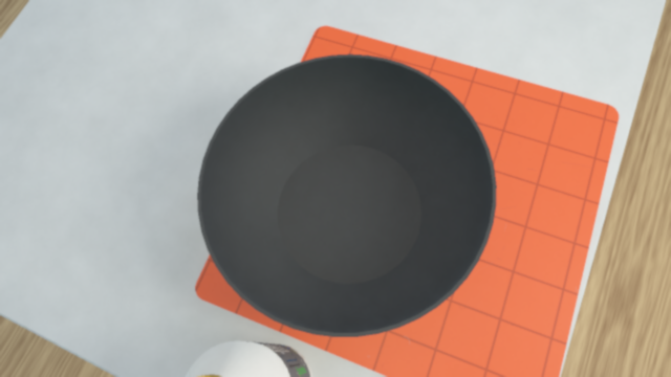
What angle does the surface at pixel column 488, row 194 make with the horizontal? 84°
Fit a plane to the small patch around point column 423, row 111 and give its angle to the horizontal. 66°
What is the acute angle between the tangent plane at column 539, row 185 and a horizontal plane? 0°
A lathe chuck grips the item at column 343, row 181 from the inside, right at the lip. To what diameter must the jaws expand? 219 mm
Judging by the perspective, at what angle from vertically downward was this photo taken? 19°
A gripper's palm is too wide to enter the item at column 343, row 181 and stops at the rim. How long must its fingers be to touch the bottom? 80 mm
